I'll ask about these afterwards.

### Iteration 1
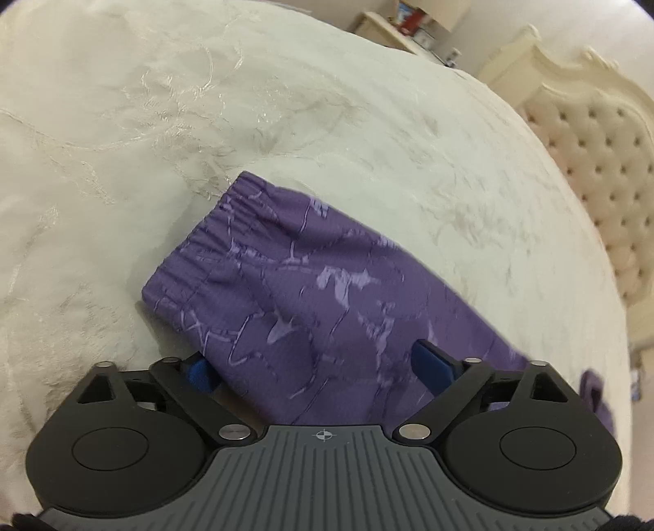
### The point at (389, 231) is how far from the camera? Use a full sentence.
The point at (389, 231) sits 23.8 centimeters from the camera.


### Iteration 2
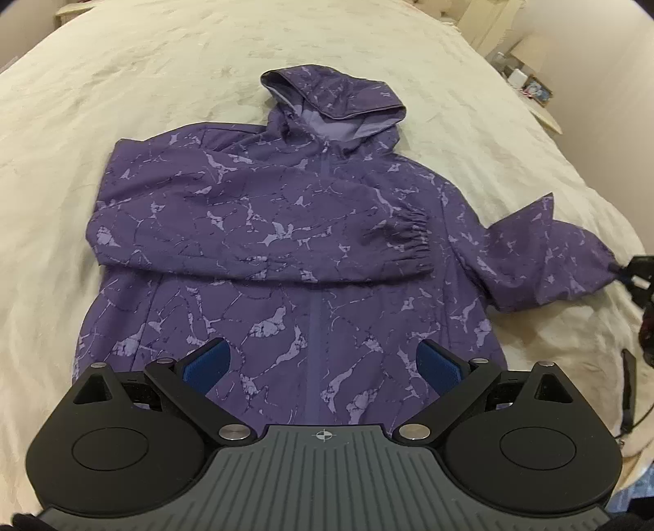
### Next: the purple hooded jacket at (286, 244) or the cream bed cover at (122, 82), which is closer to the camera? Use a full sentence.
Of the two, the purple hooded jacket at (286, 244) and the cream bed cover at (122, 82), the one nearest the camera is the purple hooded jacket.

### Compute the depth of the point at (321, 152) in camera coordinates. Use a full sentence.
The point at (321, 152) sits 36.9 centimeters from the camera.

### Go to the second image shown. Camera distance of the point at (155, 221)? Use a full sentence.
From where the picture was taken, the point at (155, 221) is about 24.9 centimeters away.

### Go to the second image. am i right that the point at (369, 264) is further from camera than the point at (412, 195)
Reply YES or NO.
NO.

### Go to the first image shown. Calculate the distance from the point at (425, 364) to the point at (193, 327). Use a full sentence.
In the real scene, the point at (425, 364) and the point at (193, 327) are separated by 9.6 centimeters, point to point.

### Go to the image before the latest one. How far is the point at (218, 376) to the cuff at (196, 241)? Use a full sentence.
The cuff at (196, 241) lies at a distance from the point at (218, 376) of about 5.9 centimeters.

